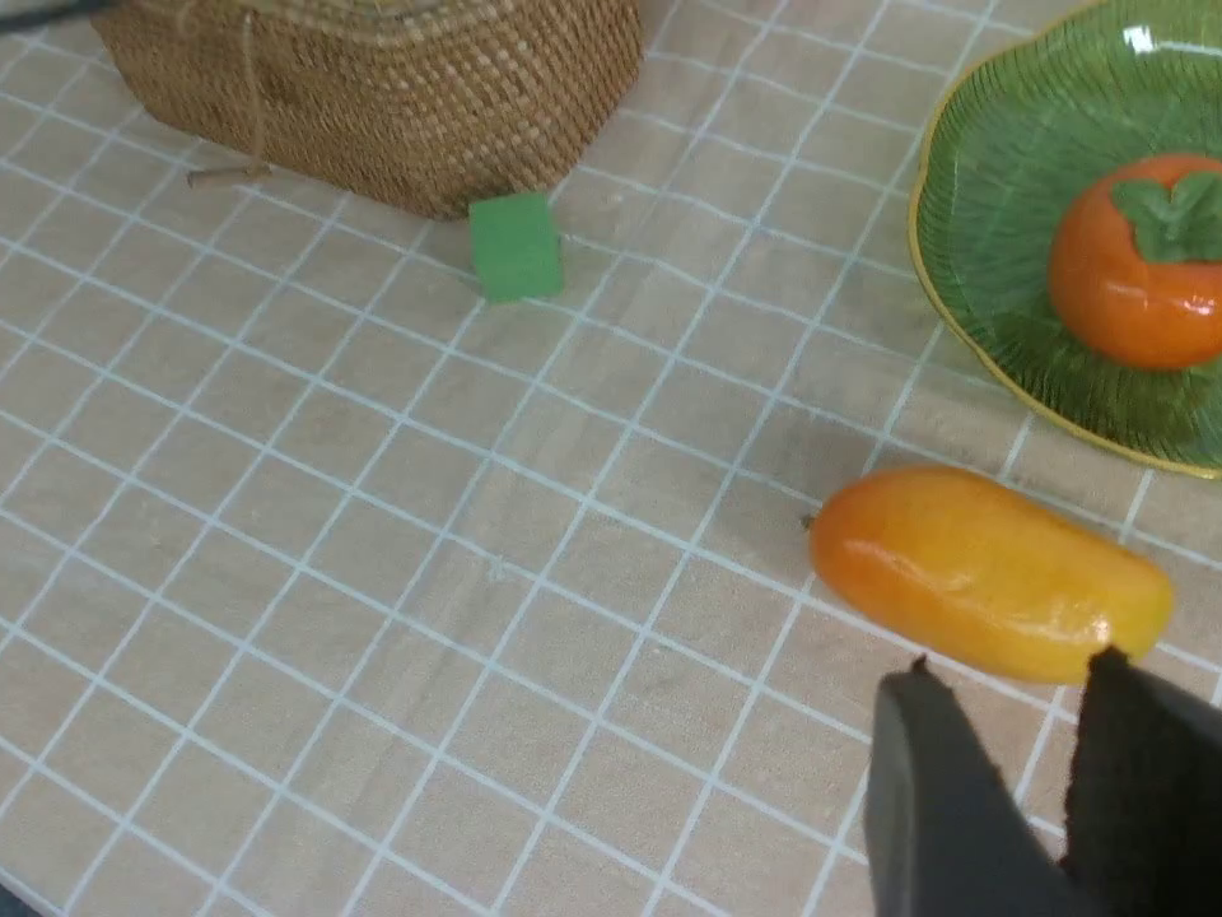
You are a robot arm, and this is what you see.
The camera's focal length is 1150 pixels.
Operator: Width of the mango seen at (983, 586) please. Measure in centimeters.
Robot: 6.2 centimeters
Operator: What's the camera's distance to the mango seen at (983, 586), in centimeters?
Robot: 39.4 centimeters
